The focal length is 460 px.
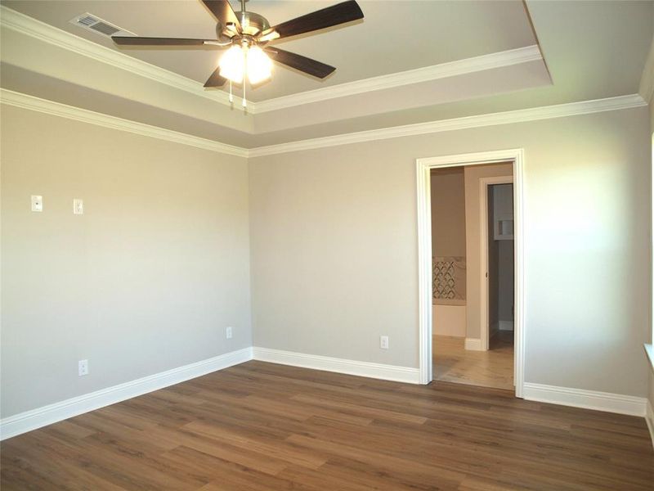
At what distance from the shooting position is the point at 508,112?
3.99 metres

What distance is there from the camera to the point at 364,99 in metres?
4.09

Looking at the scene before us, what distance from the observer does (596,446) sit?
3102 mm

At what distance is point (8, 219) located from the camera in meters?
3.38

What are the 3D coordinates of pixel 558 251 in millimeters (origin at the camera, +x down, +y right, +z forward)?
(52, 1947, 3871)

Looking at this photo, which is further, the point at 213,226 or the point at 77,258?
the point at 213,226

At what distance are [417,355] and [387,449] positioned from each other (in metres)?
1.52

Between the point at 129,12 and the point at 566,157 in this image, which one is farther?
the point at 566,157

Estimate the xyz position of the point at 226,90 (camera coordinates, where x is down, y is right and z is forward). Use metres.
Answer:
(-1.43, -0.93, 4.27)

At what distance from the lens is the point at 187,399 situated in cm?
416

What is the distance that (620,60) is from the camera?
9.34 feet

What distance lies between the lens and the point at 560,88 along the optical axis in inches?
133

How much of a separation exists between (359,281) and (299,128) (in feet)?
5.50

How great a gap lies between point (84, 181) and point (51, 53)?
3.62 ft

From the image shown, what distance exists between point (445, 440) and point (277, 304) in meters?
2.66

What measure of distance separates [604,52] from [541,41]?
0.48 metres

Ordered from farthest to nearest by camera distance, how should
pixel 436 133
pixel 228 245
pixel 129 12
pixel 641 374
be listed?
pixel 228 245 → pixel 436 133 → pixel 641 374 → pixel 129 12

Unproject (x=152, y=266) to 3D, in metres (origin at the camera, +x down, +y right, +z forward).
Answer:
(0.20, -1.67, 4.41)

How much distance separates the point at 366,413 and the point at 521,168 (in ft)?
8.07

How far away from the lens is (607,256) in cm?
369

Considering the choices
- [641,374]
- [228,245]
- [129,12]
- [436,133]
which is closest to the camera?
[129,12]

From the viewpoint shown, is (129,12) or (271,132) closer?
(129,12)

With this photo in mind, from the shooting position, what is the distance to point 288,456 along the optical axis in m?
3.05
